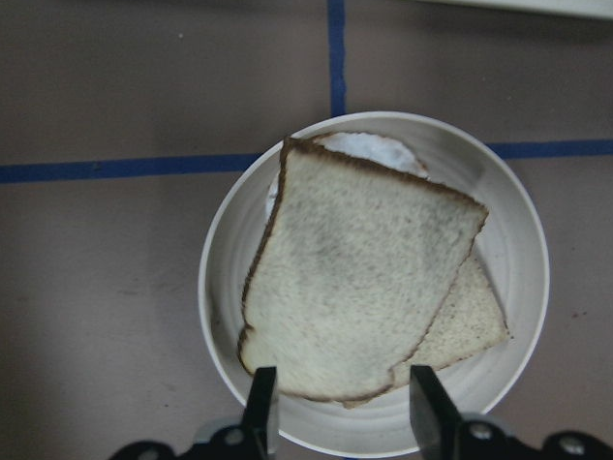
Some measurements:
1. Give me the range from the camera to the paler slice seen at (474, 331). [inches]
about 10.3 in
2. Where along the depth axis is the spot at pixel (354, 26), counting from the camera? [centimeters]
about 25.3 cm
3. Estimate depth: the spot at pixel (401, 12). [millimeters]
about 254 mm
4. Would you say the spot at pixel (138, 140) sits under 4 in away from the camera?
no
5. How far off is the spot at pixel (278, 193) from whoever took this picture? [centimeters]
about 21.5 cm
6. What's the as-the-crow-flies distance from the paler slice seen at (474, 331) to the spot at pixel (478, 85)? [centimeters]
about 14.4 cm
